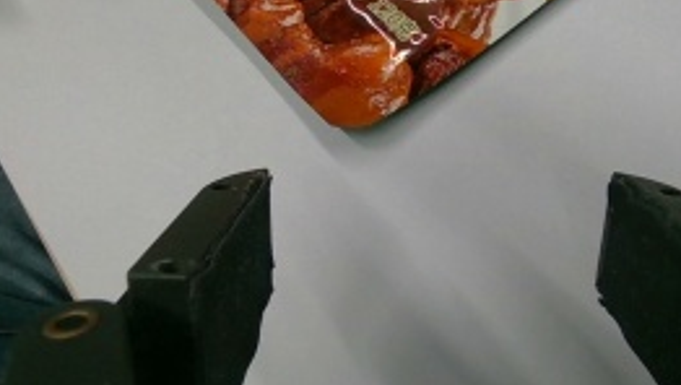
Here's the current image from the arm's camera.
Prompt: Say the depth of the spot at pixel (424, 204). Roughly is fine.
Response: roughly 14 centimeters

Prompt: From where this photo was taken, how far away is the spot at pixel (541, 225)? Roughly is fine.
Response: roughly 13 centimeters

Prompt: From the spot at pixel (63, 193), how far is the spot at pixel (541, 225)? Roughly is fine.
Response: roughly 14 centimeters

